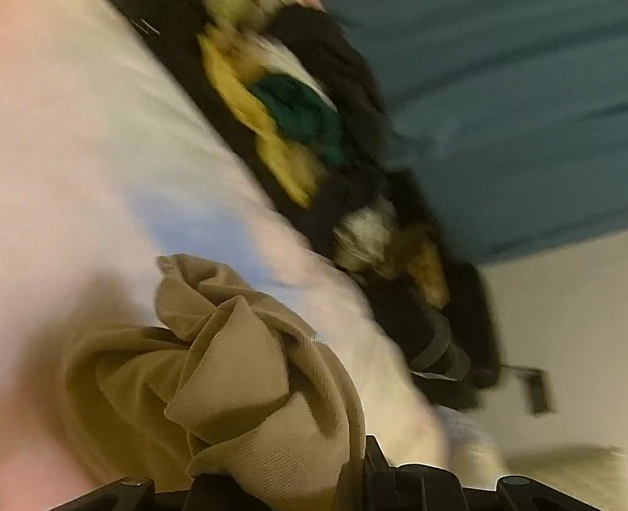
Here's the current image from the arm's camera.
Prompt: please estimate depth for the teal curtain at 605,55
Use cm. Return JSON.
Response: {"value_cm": 128.1}

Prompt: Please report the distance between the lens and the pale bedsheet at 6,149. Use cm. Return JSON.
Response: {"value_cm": 27.6}

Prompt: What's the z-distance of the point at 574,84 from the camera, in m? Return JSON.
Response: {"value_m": 1.382}

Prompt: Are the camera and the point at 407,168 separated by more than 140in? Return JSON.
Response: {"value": false}

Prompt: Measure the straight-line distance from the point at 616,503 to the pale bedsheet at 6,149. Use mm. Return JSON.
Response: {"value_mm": 1516}

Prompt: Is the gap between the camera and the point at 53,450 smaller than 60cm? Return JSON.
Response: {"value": true}

